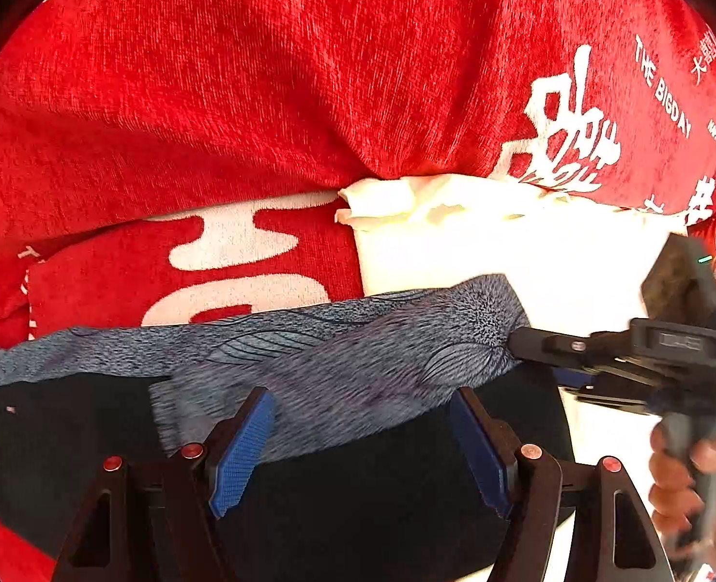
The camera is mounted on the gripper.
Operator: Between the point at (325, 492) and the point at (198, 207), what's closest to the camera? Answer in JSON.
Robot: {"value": "point at (325, 492)"}
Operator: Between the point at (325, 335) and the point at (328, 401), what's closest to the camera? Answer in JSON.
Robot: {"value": "point at (328, 401)"}
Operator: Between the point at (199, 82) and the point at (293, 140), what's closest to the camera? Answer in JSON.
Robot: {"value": "point at (199, 82)"}
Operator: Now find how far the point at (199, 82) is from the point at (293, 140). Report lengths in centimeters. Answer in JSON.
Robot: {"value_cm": 7.1}
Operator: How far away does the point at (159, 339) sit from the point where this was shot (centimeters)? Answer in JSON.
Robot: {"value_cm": 14.9}
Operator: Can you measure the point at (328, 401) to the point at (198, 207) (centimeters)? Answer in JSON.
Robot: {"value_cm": 17.8}
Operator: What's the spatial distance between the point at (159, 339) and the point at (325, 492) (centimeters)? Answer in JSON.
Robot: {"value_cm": 12.8}
